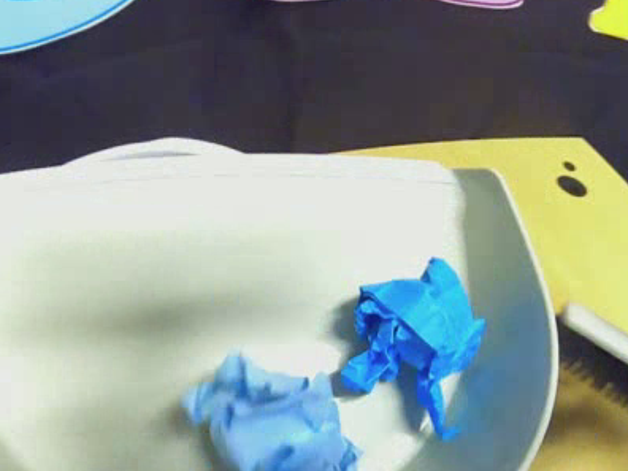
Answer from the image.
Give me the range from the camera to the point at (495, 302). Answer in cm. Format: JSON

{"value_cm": 15.5}

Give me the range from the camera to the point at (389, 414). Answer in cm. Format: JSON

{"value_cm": 14.3}

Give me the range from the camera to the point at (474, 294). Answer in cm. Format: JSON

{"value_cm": 16.2}

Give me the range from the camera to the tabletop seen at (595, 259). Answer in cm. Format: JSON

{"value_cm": 39.7}

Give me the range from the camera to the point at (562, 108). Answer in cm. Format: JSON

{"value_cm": 48.3}

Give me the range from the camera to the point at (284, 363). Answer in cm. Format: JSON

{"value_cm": 14.4}

